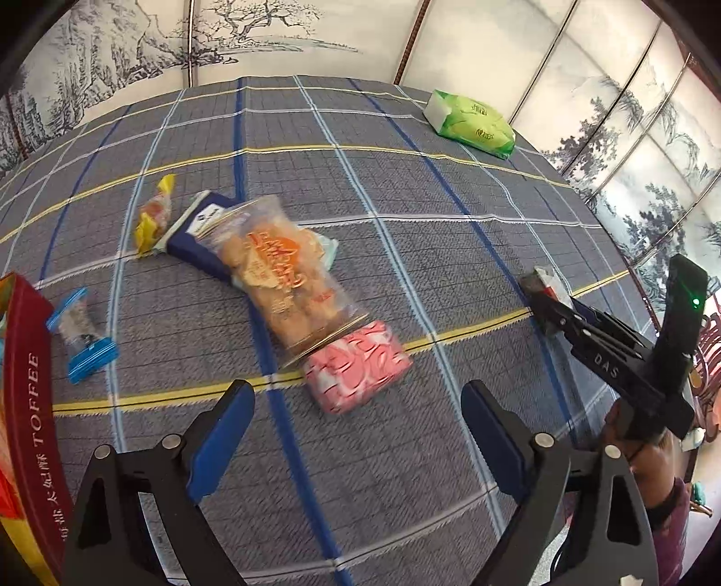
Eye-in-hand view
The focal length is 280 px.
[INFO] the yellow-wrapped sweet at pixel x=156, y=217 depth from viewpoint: 14.1cm.
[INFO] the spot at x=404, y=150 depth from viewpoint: 28.7cm.
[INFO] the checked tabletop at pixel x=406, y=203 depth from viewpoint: 23.7cm.
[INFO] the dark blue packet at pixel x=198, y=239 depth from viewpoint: 15.2cm.
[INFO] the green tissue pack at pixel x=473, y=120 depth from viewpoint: 31.2cm.
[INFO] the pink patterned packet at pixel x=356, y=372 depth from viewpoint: 12.9cm.
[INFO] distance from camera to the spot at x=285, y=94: 31.6cm.
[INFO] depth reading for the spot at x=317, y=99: 32.1cm.
